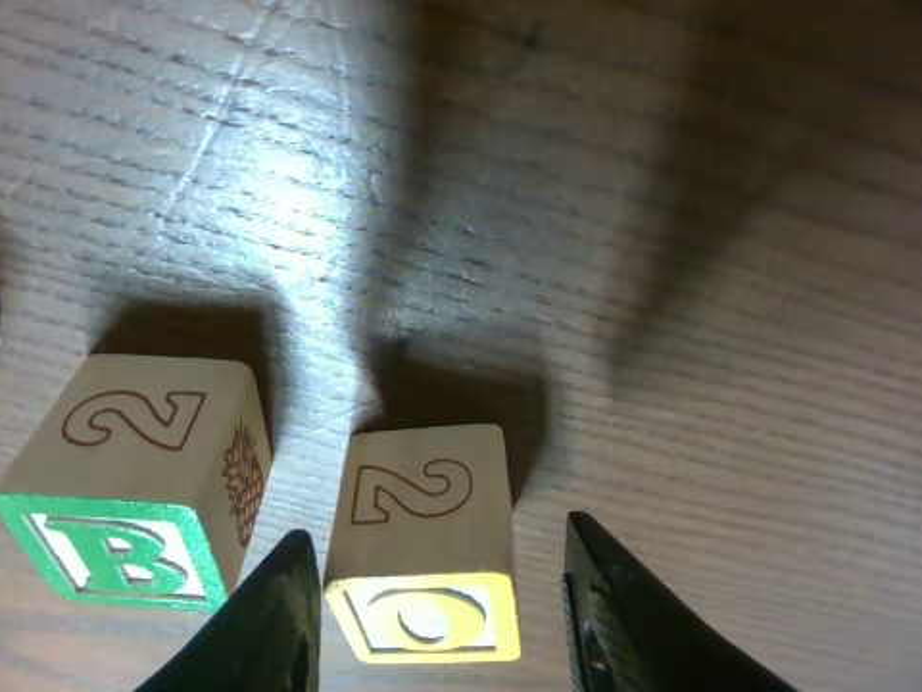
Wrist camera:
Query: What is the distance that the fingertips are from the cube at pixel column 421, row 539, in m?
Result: 0.006 m
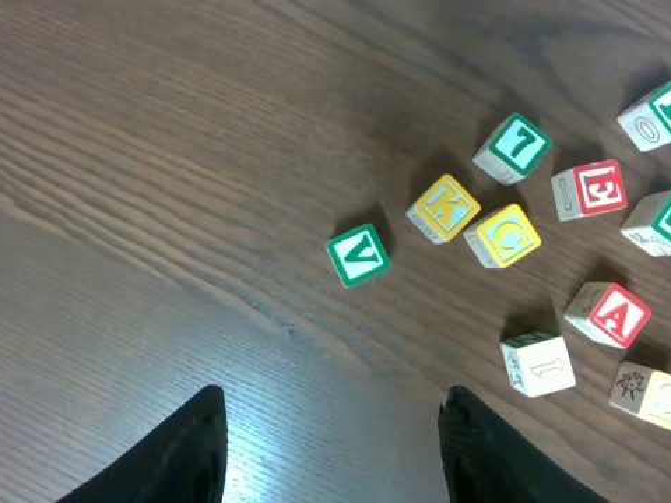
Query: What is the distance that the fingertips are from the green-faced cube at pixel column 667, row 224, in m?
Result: 0.274 m
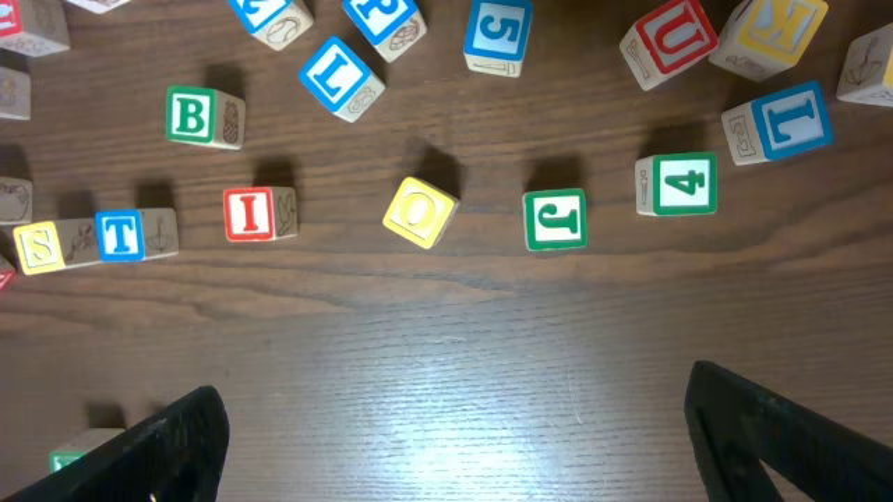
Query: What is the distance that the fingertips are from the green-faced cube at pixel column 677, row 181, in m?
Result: 0.181 m
